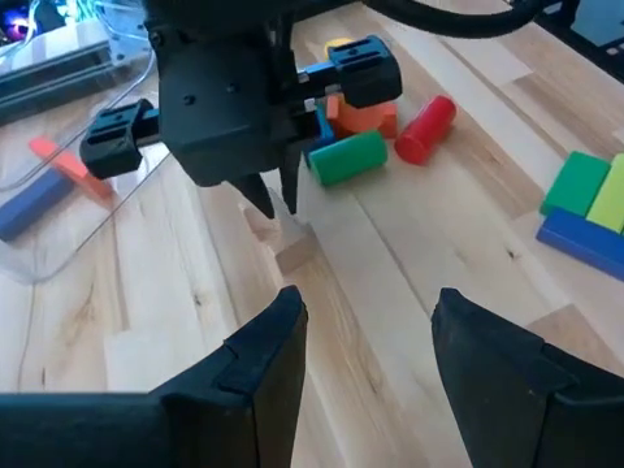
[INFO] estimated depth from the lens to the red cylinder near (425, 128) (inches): 14
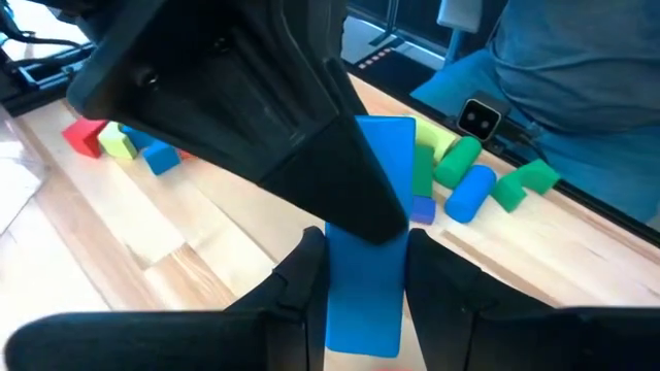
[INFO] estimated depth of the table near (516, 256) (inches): 13
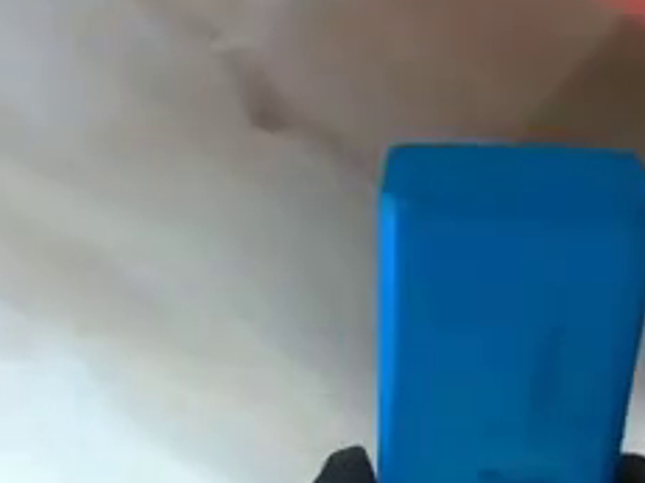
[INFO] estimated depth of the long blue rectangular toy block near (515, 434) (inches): 3
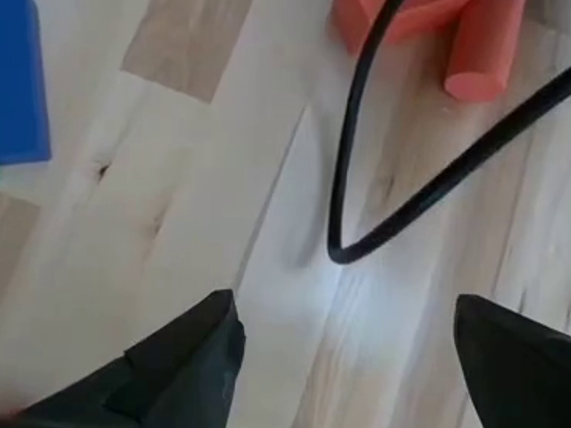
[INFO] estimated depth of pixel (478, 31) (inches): 10
